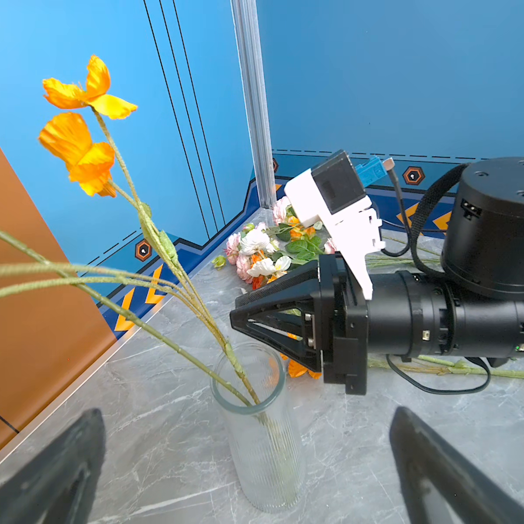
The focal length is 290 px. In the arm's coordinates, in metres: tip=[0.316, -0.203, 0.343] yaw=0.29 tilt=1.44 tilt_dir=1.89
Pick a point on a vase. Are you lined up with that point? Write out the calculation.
Vase: pixel (263, 433)
Going straight down, the gripper lands: below the picture
Offset right in the picture ~ -0.014 m
Offset up in the picture ~ 0.082 m
Picture right, in the arm's axes = (cos(yaw), sin(yaw)) = (cos(0.29), sin(0.29)) = (0.958, 0.286)
Picture up, in the arm's axes = (-sin(yaw), cos(yaw)) = (-0.286, 0.958)
Move = offset right * picture right + offset up * picture up = -0.014 * (0.958, 0.286) + 0.082 * (-0.286, 0.958) = (-0.037, 0.075) m
New position = tip + move = (0.316, -0.203) + (-0.037, 0.075) = (0.279, -0.128) m
Distance to move = sqrt((-0.037)**2 + 0.075**2) = 0.084 m
Lined up (within 0.02 m)? 0.084 >= 0.02, so no
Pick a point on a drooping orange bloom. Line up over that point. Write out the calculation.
Drooping orange bloom: pixel (65, 133)
Going straight down, the gripper lands: below the picture
Offset right in the picture ~ -0.115 m
Offset up in the picture ~ 0.167 m
Picture right, in the arm's axes = (cos(yaw), sin(yaw)) = (cos(0.29), sin(0.29)) = (0.958, 0.286)
Picture up, in the arm's axes = (-sin(yaw), cos(yaw)) = (-0.286, 0.958)
Move = offset right * picture right + offset up * picture up = -0.115 * (0.958, 0.286) + 0.167 * (-0.286, 0.958) = (-0.158, 0.127) m
New position = tip + move = (0.316, -0.203) + (-0.158, 0.127) = (0.158, -0.076) m
Distance to move = sqrt((-0.158)**2 + 0.127**2) = 0.203 m
Lined up to begin with (within 0.02 m)? 0.203 >= 0.02, so no
